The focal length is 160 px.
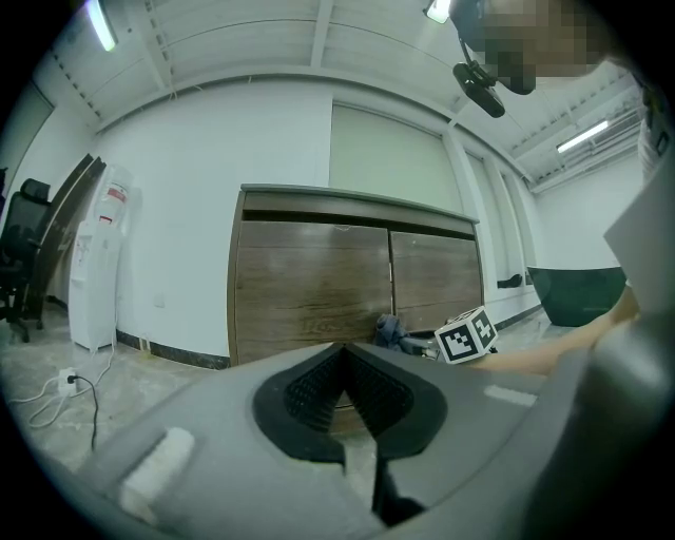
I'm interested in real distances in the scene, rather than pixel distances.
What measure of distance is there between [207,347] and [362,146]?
6.577ft

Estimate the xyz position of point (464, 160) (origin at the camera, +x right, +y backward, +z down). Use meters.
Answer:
(1.556, -1.455, -1.306)

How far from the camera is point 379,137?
4.543 feet

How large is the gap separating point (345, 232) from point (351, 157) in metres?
1.301

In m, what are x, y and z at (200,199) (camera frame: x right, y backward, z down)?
(-0.877, -0.777, -0.418)

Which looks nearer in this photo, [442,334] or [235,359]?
[442,334]

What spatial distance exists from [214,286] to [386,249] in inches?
35.35

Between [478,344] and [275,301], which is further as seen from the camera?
[275,301]

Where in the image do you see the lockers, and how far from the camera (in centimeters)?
(317, 285), 34.0 centimeters

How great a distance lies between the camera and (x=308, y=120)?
1.023 m

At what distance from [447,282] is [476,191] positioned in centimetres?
181.4

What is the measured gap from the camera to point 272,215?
1.116 feet

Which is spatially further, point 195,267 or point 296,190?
point 195,267

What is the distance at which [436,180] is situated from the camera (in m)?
1.455

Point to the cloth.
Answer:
[387, 329]

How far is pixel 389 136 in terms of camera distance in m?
1.416

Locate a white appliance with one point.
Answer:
(93,274)

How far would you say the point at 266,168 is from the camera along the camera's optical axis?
2.943ft

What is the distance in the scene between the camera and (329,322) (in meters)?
0.335

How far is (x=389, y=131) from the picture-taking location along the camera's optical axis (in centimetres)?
142.9
